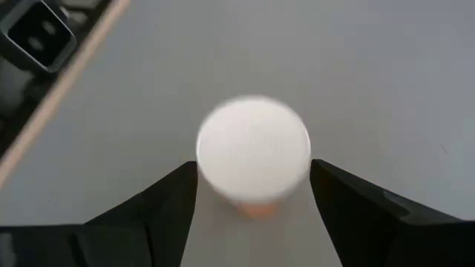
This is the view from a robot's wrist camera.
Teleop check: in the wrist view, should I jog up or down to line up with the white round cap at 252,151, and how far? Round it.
Go 0.01 metres up.

